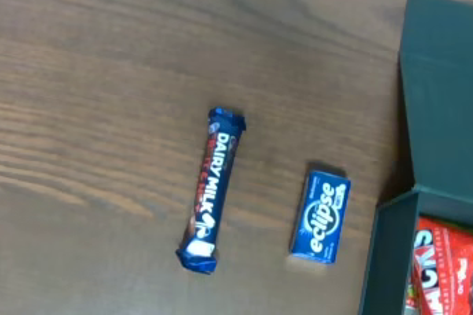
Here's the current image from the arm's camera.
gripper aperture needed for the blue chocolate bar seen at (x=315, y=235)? 1.5 in
